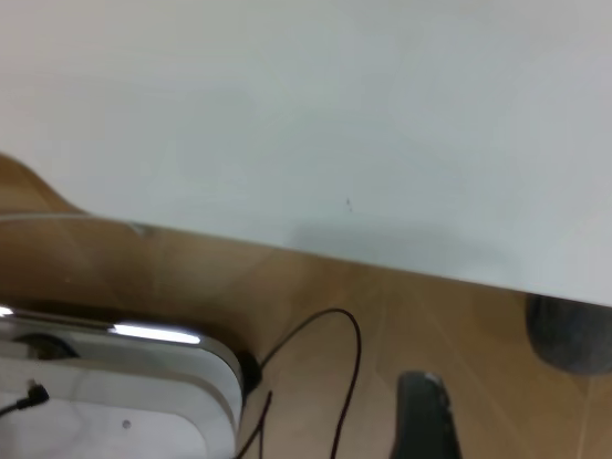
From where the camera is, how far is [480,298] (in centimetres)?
48.2

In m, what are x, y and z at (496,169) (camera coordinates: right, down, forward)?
(0.117, -0.037, 0.416)

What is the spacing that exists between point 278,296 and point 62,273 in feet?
0.508

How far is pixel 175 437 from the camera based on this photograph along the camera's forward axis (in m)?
0.432

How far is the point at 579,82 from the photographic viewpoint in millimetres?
417

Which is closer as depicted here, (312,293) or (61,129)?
(61,129)

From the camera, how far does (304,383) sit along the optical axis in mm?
489

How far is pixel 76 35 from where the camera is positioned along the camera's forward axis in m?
0.388

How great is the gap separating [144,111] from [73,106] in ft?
0.130

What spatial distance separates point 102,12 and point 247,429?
0.295 meters

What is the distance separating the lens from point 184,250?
18.86 inches

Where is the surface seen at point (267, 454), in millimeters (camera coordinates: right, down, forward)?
(-28, 163, 488)

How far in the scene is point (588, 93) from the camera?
418 mm

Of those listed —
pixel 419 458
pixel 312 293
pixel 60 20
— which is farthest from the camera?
pixel 312 293

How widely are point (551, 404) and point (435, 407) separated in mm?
426

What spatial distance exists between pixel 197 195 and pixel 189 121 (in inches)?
1.72

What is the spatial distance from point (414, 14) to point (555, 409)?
29.7 cm

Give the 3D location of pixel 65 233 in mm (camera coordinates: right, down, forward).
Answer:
(-169, 3, 477)

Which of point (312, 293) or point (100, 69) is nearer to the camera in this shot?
point (100, 69)

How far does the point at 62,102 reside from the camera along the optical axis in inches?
15.35

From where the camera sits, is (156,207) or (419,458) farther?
(156,207)

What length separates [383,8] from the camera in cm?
40.3

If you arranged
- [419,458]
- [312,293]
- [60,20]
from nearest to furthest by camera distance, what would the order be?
[419,458], [60,20], [312,293]
